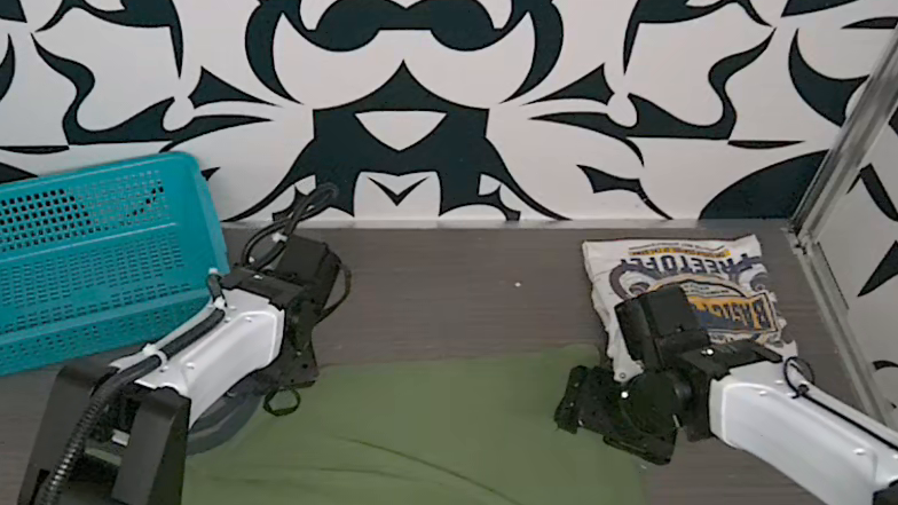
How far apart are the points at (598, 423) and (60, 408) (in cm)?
51.0
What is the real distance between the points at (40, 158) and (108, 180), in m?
0.097
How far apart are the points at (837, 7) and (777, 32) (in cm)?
6.7
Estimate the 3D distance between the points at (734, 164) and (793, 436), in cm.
71.3
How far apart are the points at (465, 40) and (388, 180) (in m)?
0.236
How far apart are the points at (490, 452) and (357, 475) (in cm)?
15.7
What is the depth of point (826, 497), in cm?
57.0
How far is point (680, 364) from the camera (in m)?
0.693
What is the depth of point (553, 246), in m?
1.275
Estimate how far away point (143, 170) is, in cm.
118.0
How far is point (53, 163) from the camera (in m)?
1.179
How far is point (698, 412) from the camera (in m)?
0.681
